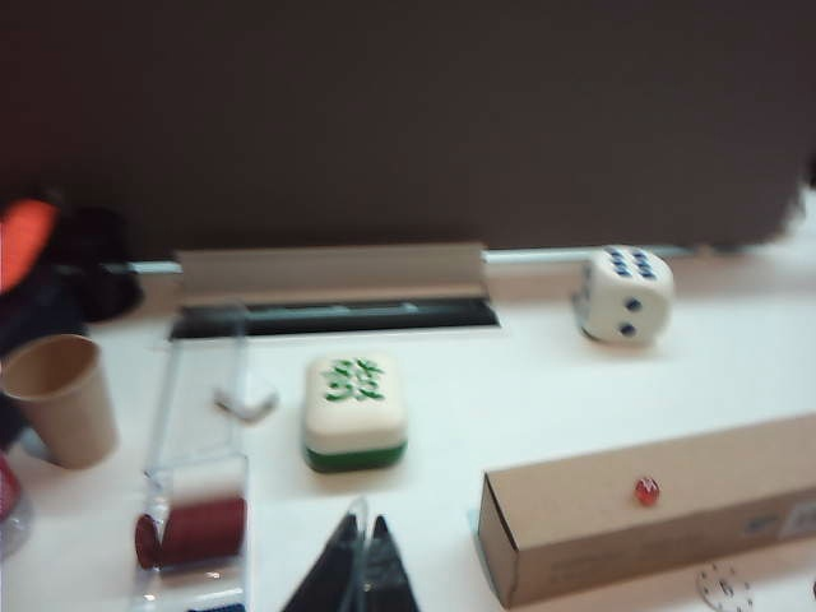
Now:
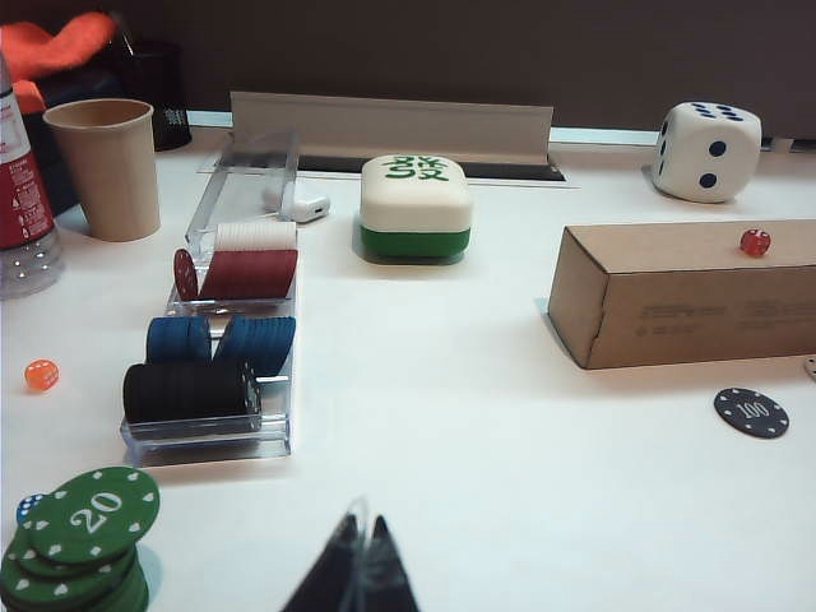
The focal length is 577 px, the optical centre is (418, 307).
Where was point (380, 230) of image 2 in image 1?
[322, 452]
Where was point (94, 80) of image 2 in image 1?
[40, 291]
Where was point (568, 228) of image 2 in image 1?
[487, 476]
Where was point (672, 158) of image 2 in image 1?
[594, 309]
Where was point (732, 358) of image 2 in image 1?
[635, 577]
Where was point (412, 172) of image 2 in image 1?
[350, 390]
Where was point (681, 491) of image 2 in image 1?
out of view
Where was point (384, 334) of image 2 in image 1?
hidden
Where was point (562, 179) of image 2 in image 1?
[496, 321]
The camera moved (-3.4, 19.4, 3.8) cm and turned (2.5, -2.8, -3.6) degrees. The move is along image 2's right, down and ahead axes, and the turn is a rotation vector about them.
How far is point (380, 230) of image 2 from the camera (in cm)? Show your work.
Match in image 1: (322, 452)
Lens distortion: small
Without the rotation = (322, 452) rotated by (-2.5, 2.8, 3.6) degrees = (340, 472)
Parallax in y = 472 − 230 = 242 px
Pixels from centre = 472 − 307 = 165 px
Depth = (focal length × move down − pixels from centre × move ahead) / parallax = (577 × 19.4 − 165 × 3.8) / 242 = (11193.8 − 627) / 242 = 10566.8 / 242 = 43.7 cm
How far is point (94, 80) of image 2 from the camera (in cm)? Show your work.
Match in image 1: (40, 291)
Lens distortion: small
Without the rotation = (40, 291) rotated by (-2.5, 2.8, 3.6) degrees = (80, 294)
Parallax in y = 294 − 80 = 214 px
Pixels from centre = 294 − 307 = -13 px
Depth = (focal length × move down − pixels from centre × move ahead) / parallax = (577 × 19.4 − (-13) × 3.8) / 214 = (11193.8 − (-49.4)) / 214 = 11243.2 / 214 = 52.5 cm
